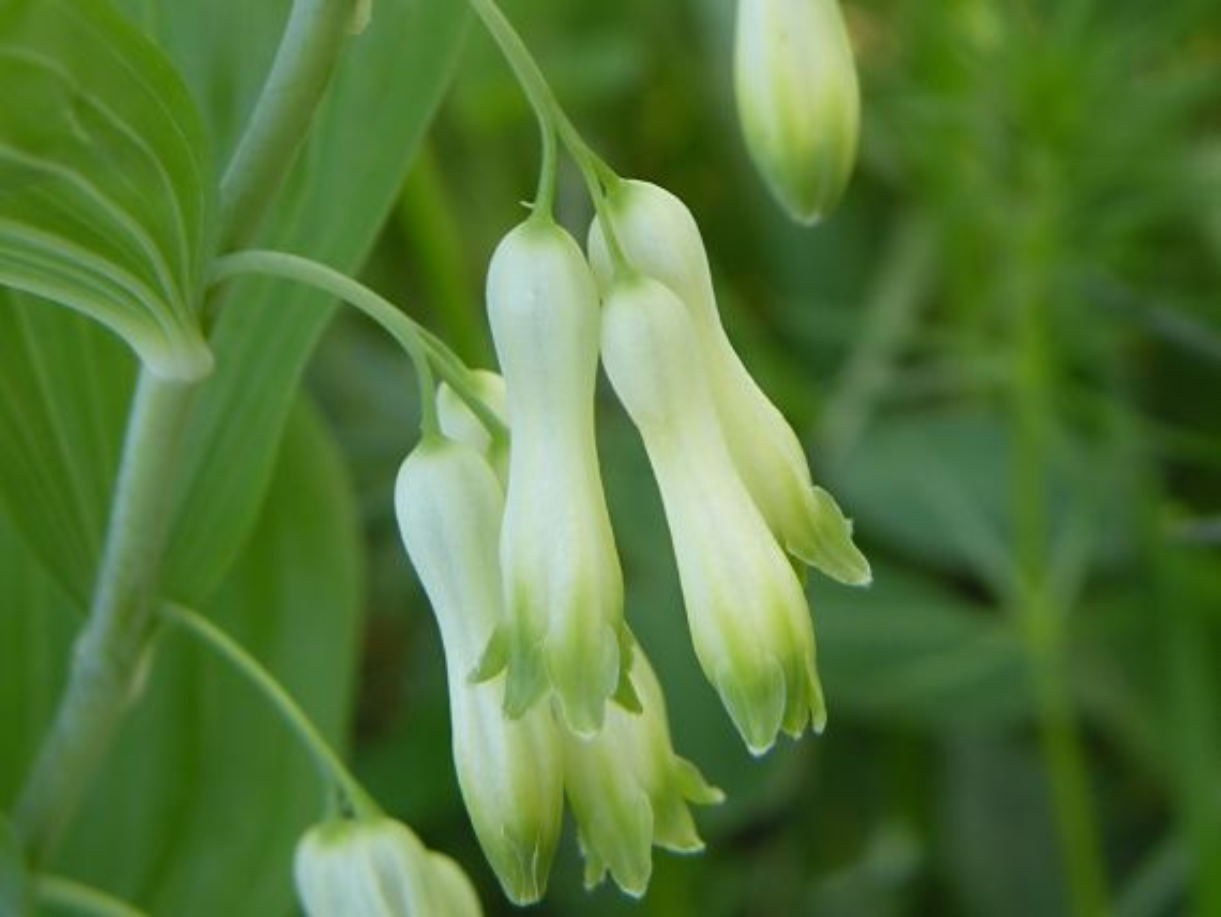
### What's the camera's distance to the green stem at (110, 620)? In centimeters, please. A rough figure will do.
12 centimeters

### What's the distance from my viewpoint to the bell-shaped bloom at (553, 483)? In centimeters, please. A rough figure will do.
11 centimeters

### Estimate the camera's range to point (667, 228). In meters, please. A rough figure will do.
0.11 meters

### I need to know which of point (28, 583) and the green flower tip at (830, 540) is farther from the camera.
point (28, 583)

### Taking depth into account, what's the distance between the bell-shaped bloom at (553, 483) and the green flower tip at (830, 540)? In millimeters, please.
10 millimeters

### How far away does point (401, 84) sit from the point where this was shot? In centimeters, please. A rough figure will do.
12 centimeters

